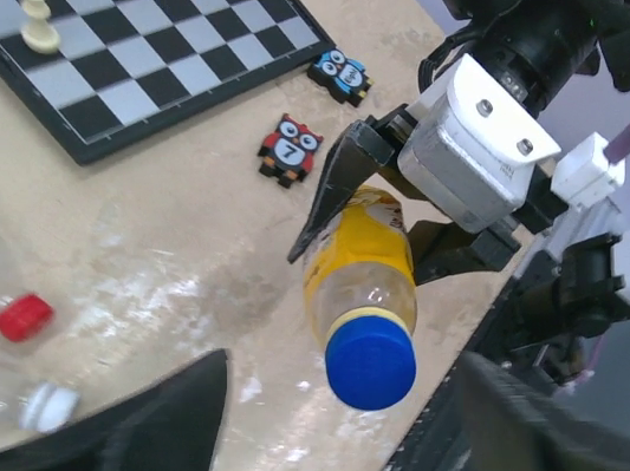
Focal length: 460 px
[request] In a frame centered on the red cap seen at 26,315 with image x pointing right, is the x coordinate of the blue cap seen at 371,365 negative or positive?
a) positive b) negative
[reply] a
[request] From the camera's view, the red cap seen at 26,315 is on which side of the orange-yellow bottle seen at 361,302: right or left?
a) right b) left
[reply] b
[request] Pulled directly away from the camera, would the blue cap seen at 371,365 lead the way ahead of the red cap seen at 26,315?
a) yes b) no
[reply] b
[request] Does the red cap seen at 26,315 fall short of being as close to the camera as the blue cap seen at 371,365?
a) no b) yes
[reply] b
